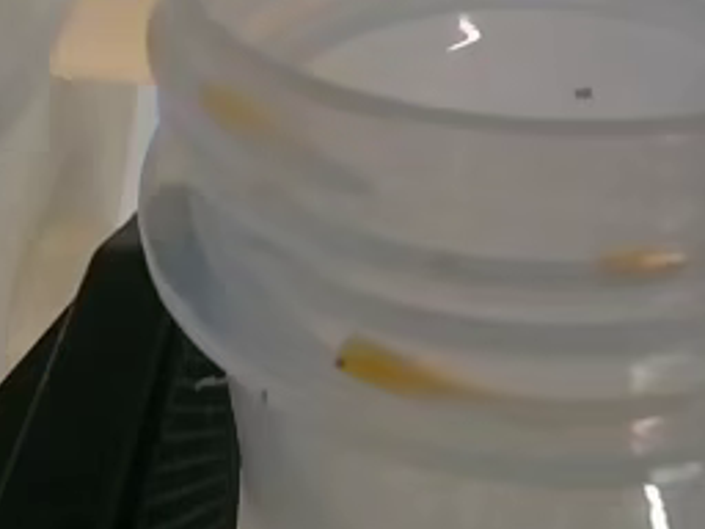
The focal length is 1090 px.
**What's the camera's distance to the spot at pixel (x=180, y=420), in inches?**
I'd estimate 2.7 in.

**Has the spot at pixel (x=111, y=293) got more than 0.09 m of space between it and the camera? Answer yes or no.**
no

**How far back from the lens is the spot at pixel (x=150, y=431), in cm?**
Its depth is about 6.5 cm.

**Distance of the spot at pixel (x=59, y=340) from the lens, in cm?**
About 7.0 cm from the camera.

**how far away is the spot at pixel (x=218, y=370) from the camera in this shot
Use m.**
Its depth is about 0.072 m.

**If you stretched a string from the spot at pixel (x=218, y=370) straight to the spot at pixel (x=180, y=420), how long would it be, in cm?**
They're about 0.6 cm apart.

